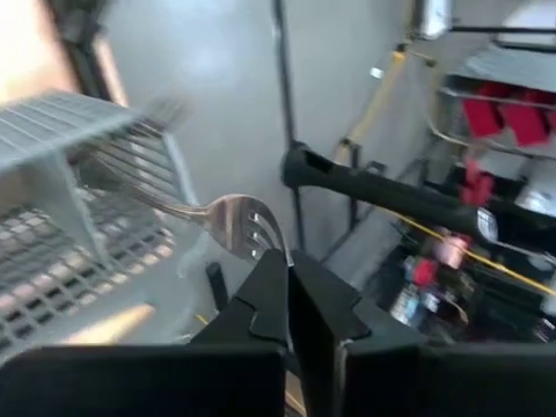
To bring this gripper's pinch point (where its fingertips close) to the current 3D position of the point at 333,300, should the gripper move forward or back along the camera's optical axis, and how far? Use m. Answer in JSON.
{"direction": "back", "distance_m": 0.035}

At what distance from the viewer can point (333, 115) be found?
2.266 meters

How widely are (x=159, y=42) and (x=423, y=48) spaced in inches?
91.84

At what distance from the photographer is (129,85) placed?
1226 millimetres

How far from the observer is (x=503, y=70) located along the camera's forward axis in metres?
3.320

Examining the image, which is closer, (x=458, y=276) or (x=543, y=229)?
(x=458, y=276)

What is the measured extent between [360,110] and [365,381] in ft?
8.521

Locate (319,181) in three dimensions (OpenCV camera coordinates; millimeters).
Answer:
(210, -142, 2002)

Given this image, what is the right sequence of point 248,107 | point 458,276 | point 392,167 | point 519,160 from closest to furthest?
1. point 248,107
2. point 458,276
3. point 392,167
4. point 519,160

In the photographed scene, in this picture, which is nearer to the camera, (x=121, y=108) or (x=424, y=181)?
(x=121, y=108)

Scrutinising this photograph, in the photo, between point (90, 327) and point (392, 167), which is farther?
point (392, 167)

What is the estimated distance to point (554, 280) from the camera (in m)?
3.035

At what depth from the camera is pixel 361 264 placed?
344.0cm

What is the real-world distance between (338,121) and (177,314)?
2248 mm

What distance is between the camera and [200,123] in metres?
1.516

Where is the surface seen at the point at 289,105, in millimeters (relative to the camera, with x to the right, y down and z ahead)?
(52, -518, 1919)

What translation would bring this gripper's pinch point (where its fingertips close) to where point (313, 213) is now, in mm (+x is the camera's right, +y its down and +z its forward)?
(222, 15, 2369)

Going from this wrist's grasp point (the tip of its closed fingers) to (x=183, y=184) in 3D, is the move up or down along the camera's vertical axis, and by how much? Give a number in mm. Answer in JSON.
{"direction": "up", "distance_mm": 33}

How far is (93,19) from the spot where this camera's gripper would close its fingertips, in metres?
0.260

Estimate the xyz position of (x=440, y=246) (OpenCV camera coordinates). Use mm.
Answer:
(769, 179, 1868)

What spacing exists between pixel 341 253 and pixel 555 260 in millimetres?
1830

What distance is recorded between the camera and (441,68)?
336.2 centimetres

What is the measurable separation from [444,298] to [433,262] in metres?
0.272

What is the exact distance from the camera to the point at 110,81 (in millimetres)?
302

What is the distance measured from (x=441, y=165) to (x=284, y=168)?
102.00 inches

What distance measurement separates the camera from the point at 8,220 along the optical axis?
277 millimetres

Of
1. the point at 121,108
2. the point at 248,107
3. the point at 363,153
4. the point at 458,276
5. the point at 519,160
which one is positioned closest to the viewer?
the point at 121,108
